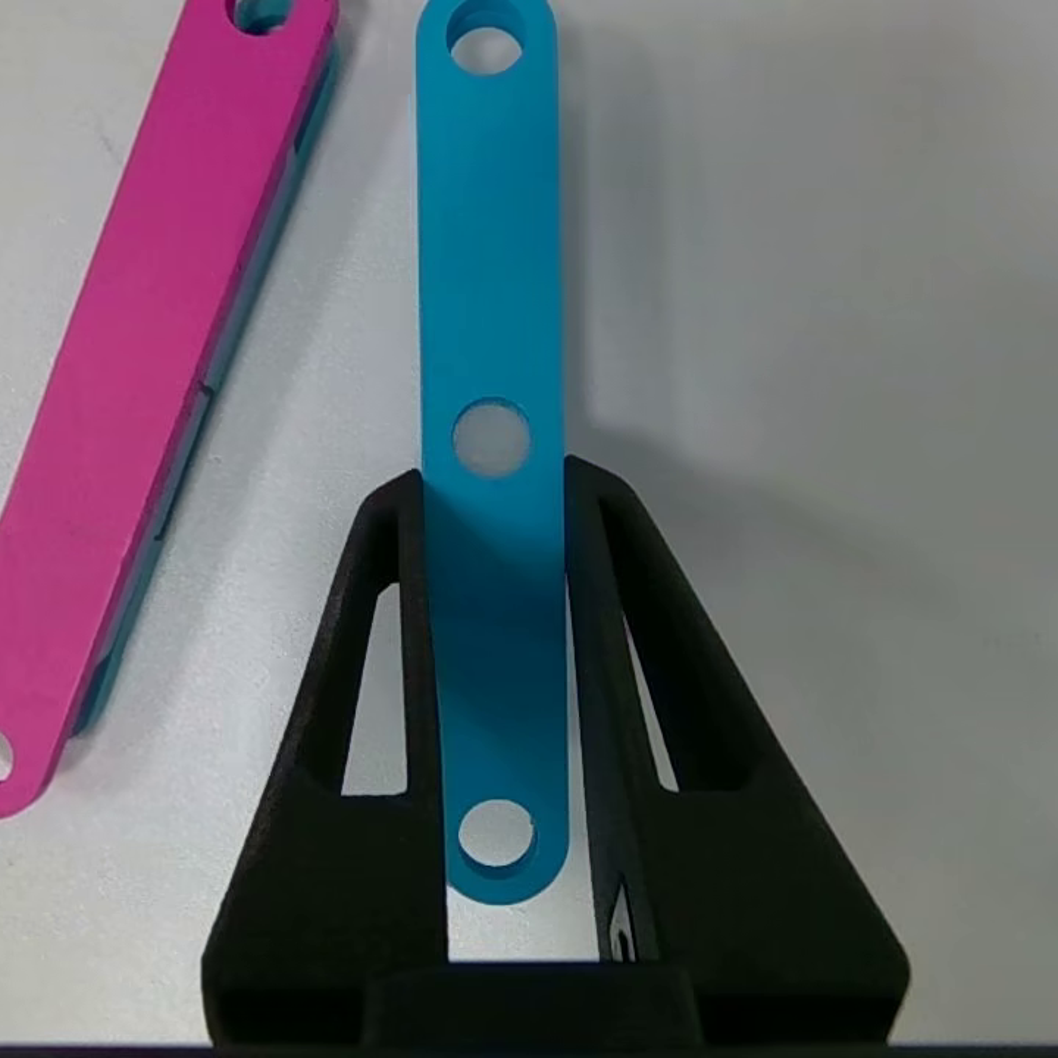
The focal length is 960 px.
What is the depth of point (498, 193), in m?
0.121
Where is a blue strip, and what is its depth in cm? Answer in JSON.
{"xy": [487, 115], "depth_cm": 12.0}
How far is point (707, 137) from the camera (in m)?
0.132
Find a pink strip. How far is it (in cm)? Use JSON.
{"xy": [238, 78], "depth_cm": 12.7}
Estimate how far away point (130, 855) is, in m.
0.148
